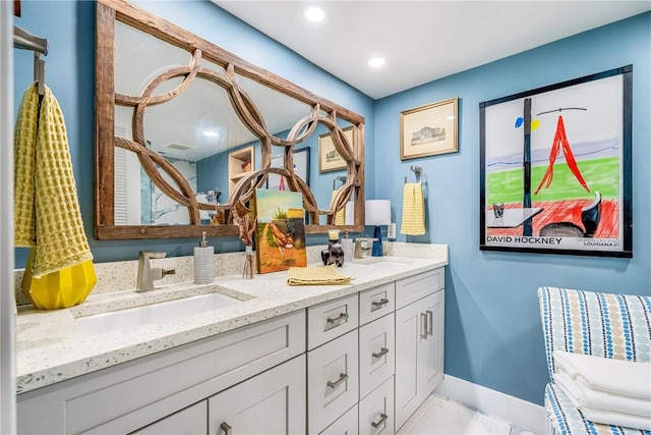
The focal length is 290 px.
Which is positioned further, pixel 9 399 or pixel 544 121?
pixel 544 121

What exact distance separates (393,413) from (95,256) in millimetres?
1631

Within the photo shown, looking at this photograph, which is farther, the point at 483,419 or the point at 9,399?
the point at 483,419

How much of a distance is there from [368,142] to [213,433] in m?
2.26

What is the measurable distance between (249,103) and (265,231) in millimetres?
716

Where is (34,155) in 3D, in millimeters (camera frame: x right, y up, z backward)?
(-851, 181, -859)

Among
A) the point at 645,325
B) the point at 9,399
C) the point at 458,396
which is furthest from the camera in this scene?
the point at 458,396

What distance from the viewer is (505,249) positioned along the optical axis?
194 cm

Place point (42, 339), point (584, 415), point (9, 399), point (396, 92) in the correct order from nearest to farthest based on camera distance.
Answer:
point (9, 399) < point (42, 339) < point (584, 415) < point (396, 92)

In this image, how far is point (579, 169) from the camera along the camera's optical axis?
1.69 meters

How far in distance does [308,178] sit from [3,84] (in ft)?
5.68

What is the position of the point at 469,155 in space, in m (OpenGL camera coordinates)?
(1.03, 0.45, -2.11)

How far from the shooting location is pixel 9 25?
0.97 ft

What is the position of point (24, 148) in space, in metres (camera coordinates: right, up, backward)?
(-0.87, 0.20, -0.85)

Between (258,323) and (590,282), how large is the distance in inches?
73.1

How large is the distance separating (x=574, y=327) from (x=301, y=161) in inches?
67.8

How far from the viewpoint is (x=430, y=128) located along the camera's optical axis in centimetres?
229

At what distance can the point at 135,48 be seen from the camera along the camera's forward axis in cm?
125

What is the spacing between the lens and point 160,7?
1.31 meters

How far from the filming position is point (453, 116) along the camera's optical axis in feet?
7.13

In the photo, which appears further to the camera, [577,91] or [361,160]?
[361,160]

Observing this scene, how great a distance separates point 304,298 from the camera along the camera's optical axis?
1087 millimetres

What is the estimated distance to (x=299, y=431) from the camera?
1070mm
